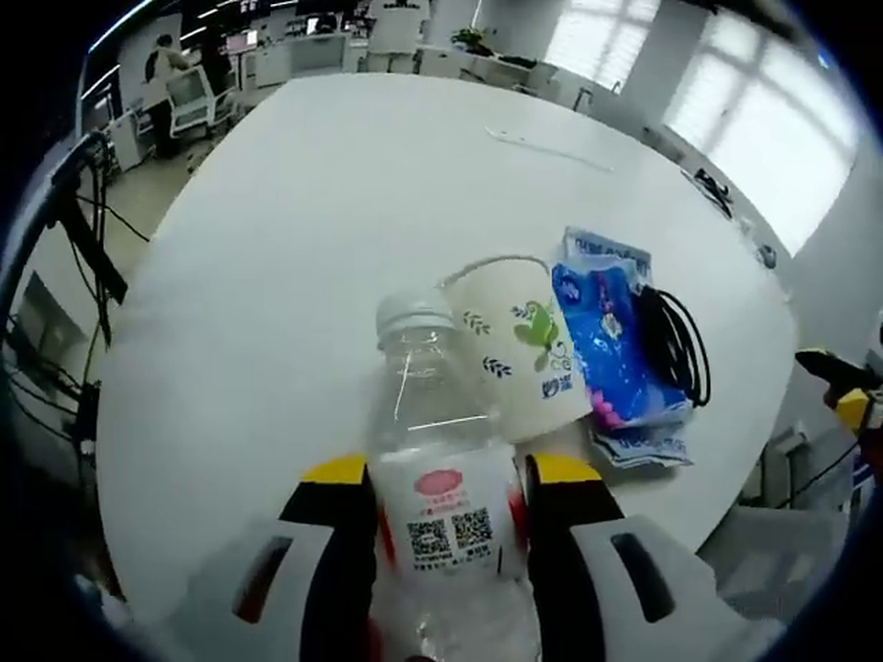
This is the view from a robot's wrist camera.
Viewed in portrait after an anticlockwise quarter-turn, does the blue packet near (629, 396) lie toward the top or bottom? -> top
Looking at this photo directly, which side of the picture is the blue packet near (629, 396) on, left or right? -> right
